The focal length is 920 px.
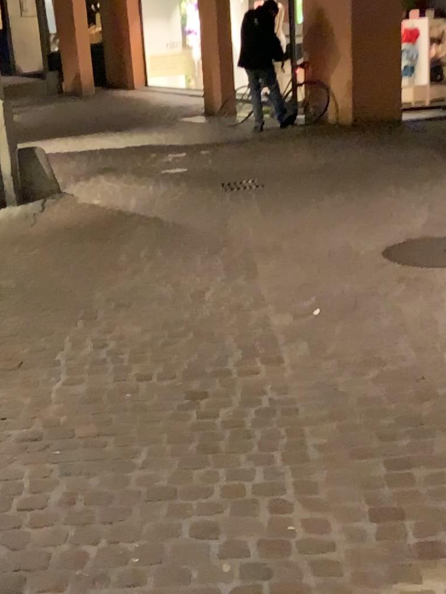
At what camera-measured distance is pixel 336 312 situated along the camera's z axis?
14.6 feet

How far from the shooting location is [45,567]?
2.44 m

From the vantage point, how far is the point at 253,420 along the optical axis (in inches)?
130

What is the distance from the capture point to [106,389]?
3666mm

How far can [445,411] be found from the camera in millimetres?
3261

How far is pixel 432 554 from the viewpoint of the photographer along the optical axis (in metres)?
2.40

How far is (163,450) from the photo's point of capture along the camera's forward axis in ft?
10.2

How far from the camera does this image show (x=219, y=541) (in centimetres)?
253

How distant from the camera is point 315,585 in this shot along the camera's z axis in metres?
2.30
